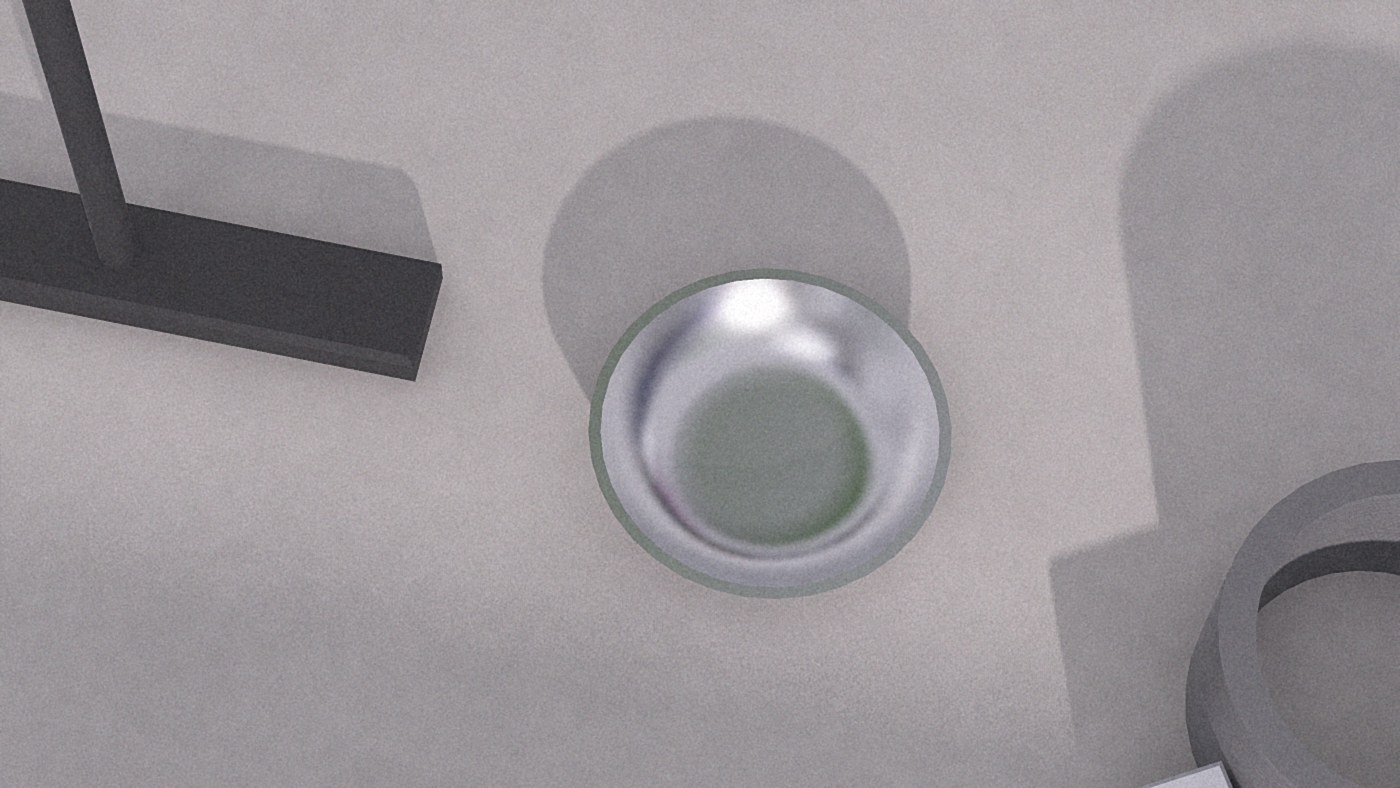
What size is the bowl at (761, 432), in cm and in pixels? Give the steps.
Physical size ≈ 8.9 cm
Edges: (589, 421), (950, 445)
Size in pixels = √((950 - 589)² + (445 - 421)²) = 362 px
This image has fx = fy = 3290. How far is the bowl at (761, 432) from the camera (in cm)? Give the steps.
Depth = focal length × physical size / size in pixels = 3290 × 8.9 / 362 = 80.9 cm
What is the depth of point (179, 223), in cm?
83.4
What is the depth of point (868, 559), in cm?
79.3
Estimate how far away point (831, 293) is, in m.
0.82
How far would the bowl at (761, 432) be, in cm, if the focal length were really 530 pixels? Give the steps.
Depth = focal length × physical size / size in pixels = 530 × 8.9 / 362 = 13.0 cm
